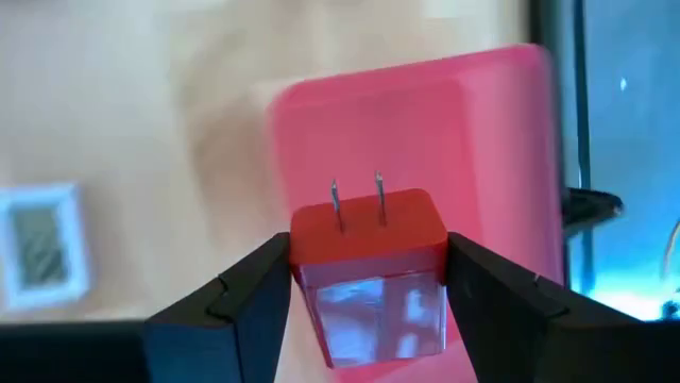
the red plug adapter width across ... 0.041 metres.
the red plug adapter range from camera ... 0.095 metres.
depth reading for the digital display at pixel (34,218) ... 0.183 metres.
